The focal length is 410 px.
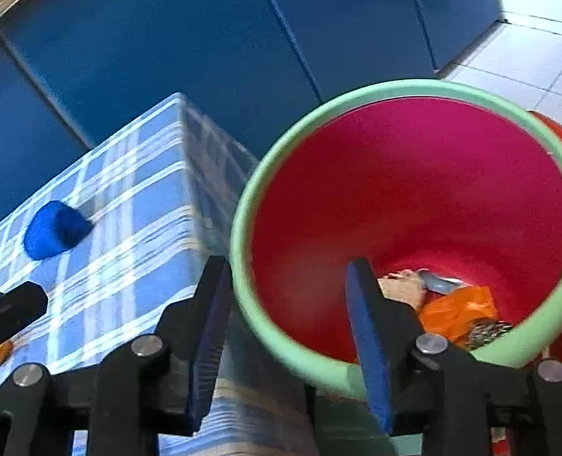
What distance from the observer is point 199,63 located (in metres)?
0.735

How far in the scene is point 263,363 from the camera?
0.259 metres

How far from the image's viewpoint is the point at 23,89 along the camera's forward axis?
1.945ft

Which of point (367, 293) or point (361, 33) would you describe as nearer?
point (367, 293)

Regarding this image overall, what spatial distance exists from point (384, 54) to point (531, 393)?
1.016m

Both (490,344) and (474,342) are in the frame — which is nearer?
(490,344)

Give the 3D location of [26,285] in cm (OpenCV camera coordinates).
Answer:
(-12.7, 3.3, 17.4)

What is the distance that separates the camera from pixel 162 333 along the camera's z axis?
0.091 metres

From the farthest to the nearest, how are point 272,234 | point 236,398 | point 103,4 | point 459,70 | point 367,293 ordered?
point 459,70, point 103,4, point 272,234, point 236,398, point 367,293

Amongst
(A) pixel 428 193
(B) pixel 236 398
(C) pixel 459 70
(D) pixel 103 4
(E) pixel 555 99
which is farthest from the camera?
(C) pixel 459 70

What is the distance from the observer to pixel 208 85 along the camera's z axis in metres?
0.768

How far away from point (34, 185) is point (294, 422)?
0.683m

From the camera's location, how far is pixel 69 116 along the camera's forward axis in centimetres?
66.1

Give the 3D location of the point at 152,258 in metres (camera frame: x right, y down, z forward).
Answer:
(-0.094, 0.025, 0.292)

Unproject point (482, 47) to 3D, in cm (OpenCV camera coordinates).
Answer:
(65.6, -56.3, 110.2)

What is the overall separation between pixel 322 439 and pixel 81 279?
294 millimetres

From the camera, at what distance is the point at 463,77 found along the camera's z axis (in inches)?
41.97

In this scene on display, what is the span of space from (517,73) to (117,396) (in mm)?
1241

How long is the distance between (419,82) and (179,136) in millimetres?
241

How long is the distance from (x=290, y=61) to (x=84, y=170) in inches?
20.98

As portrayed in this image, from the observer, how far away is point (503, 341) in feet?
0.540

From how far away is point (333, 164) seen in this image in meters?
0.349

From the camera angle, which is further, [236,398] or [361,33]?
[361,33]
